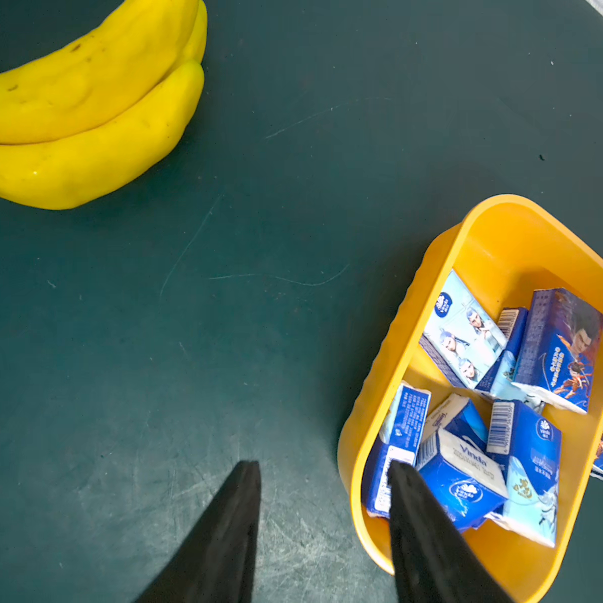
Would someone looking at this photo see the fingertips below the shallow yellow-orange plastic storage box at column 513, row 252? Yes.
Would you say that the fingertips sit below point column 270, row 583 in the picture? No.
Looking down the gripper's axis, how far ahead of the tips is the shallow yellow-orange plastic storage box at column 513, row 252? I'd say 20.7 cm.
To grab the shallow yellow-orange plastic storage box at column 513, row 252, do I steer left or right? I'd say right.
